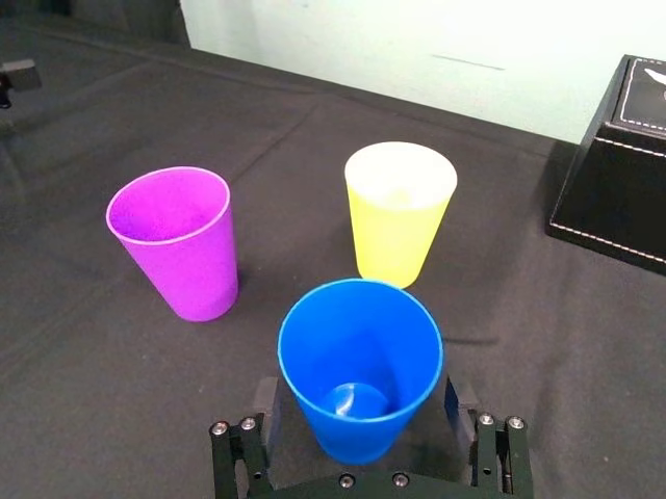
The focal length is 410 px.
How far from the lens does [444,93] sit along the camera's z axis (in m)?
0.709

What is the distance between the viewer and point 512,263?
29.9 centimetres

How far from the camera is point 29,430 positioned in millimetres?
217

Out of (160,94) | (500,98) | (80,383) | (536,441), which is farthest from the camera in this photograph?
(500,98)

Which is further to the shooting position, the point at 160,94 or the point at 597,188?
the point at 160,94

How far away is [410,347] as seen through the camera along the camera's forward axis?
185mm

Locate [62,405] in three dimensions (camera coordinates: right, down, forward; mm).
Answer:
(-153, 84, 226)

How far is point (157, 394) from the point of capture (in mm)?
231

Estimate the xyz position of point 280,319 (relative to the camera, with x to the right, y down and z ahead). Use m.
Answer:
(-0.037, 0.041, 0.266)

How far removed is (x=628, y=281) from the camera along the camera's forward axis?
0.288 metres

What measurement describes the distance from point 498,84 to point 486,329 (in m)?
0.536

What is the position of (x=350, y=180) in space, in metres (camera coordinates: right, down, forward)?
(0.007, -0.043, 0.231)

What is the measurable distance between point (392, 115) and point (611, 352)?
1.001ft

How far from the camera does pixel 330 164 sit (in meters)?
0.384

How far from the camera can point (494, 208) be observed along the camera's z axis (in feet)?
1.118

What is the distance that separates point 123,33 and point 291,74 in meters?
0.309

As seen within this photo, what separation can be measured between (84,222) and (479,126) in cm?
38.2

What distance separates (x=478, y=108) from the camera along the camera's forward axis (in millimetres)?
698

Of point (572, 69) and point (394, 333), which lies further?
point (572, 69)

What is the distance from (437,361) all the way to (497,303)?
13.2cm

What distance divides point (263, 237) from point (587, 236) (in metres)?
0.243

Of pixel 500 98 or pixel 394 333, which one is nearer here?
pixel 394 333

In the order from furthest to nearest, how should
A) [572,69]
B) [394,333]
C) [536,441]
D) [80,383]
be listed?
[572,69] > [80,383] > [536,441] > [394,333]
